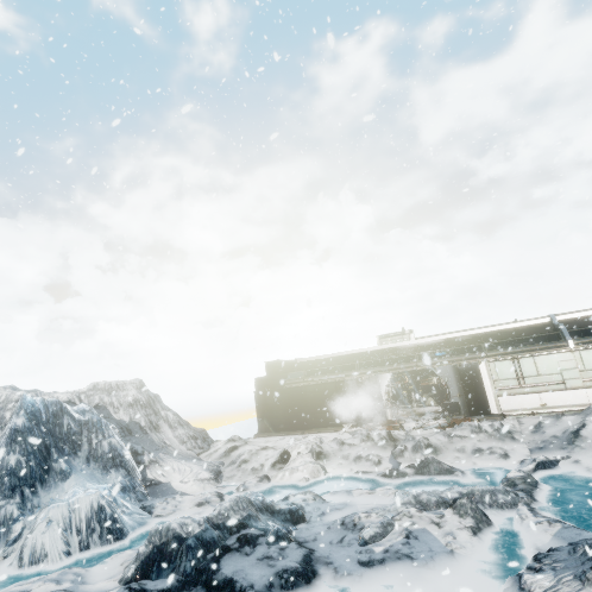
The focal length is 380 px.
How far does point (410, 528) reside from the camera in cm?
986

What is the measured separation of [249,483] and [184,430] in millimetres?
7869

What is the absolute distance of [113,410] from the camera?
71.6 ft

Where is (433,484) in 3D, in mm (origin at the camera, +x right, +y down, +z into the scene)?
(4979, 6958, 14500)

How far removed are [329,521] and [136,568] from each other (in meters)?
5.42

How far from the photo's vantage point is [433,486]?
1440cm

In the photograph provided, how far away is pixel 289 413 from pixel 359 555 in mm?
16182

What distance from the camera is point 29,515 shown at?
13087 millimetres

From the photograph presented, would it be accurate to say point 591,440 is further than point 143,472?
No

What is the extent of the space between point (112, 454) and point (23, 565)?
6.51 meters

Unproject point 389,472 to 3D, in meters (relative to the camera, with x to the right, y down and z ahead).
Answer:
(3.60, 6.97, 15.37)

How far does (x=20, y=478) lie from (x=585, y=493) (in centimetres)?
1949

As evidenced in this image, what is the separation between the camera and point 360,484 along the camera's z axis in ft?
51.7

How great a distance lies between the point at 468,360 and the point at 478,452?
6.27 m

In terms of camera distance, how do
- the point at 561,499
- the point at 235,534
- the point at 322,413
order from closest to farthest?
the point at 235,534
the point at 561,499
the point at 322,413

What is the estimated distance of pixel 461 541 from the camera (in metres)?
9.18

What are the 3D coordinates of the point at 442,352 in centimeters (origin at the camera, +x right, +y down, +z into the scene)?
(1054, 417, 2854)

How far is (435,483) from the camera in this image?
47.6 feet

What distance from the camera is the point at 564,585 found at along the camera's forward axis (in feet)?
22.2

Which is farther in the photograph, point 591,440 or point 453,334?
point 453,334

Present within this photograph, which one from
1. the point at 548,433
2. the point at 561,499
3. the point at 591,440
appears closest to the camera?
the point at 561,499

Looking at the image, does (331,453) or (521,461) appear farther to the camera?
(331,453)

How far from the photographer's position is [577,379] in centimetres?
1906
